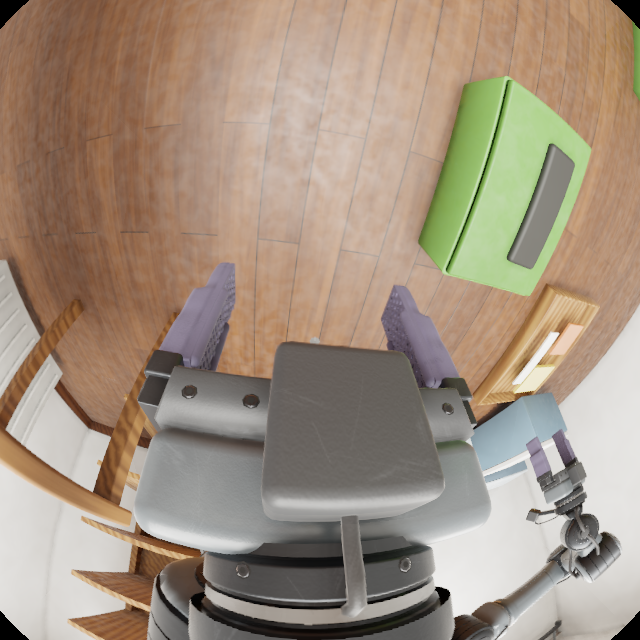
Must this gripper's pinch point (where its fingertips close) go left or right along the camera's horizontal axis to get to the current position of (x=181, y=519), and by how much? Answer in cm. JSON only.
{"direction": "left", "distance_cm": 2.5}

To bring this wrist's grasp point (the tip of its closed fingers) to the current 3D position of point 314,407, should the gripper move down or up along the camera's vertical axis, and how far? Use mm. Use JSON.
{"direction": "down", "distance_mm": 32}

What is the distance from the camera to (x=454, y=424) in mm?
70

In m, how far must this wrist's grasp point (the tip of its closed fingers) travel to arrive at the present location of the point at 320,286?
0.730

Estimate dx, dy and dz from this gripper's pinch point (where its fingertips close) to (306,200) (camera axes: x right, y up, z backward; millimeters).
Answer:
(-35, 325, -535)

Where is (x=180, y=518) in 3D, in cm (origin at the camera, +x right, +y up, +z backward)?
(-2.9, -4.2, -3.8)

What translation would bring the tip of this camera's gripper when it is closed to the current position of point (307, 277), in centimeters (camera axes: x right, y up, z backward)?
(-3.7, 12.4, -70.0)

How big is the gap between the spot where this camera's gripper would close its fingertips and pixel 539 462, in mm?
494

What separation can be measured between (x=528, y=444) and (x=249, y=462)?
53.2 centimetres

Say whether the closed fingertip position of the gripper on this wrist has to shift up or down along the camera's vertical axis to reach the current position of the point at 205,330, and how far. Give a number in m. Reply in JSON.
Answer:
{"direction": "down", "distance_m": 0.021}

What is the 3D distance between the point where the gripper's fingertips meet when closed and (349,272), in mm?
713

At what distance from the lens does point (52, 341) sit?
2.205 ft

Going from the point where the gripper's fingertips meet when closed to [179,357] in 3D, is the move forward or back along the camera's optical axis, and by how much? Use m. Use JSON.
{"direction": "back", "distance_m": 0.075}

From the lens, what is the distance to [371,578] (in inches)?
1.20

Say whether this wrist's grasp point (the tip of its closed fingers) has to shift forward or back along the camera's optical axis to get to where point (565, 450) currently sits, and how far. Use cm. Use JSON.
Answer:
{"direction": "forward", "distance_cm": 15.2}

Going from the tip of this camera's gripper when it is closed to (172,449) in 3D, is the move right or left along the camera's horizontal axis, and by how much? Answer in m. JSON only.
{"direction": "left", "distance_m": 0.031}

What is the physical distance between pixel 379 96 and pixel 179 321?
29.33 inches

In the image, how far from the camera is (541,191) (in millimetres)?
425

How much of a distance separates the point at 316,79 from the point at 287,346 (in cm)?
74.8

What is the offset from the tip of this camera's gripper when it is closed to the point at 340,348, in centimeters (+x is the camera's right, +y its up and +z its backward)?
(0.9, -2.3, 10.0)
